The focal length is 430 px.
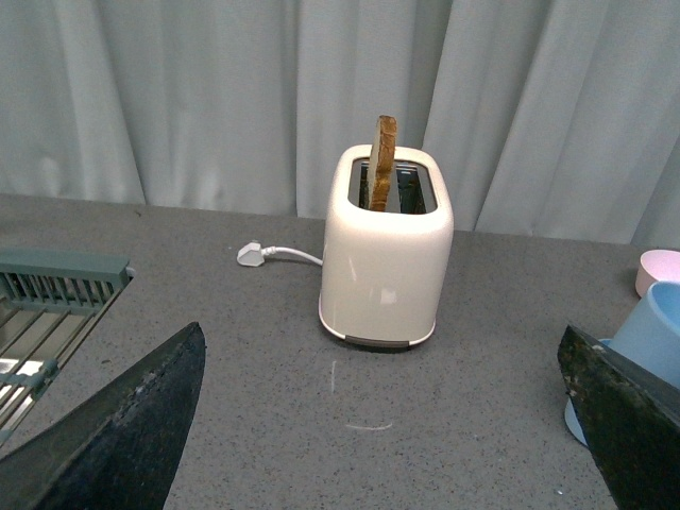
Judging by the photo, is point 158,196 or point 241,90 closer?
point 241,90

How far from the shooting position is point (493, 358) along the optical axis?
48.3cm

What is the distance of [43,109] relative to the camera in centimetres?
68.2

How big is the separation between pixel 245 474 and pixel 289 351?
0.14 m

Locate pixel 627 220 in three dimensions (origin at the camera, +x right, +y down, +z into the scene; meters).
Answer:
(0.475, -0.068, 0.694)

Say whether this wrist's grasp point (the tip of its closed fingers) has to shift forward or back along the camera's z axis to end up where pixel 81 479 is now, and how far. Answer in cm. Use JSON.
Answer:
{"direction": "back", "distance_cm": 4.2}

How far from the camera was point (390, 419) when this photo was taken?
1.347 ft

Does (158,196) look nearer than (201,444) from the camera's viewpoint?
No

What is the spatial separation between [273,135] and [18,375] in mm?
466

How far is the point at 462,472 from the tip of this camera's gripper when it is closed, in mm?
330

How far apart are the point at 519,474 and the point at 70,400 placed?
16.80 inches

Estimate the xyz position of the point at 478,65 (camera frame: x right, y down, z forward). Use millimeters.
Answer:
(192, -271, 582)

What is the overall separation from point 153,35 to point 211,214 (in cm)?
28.0

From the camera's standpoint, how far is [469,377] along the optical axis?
1.501ft

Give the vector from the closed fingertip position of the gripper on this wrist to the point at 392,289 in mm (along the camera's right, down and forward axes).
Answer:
(43, 10, 327)

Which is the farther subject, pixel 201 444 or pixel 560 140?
pixel 560 140

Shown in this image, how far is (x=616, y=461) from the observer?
0.08 metres

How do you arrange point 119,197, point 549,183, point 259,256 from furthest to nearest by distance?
point 119,197, point 549,183, point 259,256

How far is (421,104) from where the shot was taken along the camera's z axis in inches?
25.19

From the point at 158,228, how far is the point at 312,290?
0.30m

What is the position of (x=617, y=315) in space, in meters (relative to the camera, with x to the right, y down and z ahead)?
(0.371, 0.072, 0.561)

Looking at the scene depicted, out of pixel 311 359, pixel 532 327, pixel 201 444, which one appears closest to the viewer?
pixel 201 444

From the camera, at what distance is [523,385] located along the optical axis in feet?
1.49

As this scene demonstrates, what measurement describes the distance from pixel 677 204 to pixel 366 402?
629mm

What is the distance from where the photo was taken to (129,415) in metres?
0.07

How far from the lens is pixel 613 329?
21.11 inches

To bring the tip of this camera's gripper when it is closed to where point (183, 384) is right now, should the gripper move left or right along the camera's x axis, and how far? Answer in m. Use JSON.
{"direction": "left", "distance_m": 0.042}
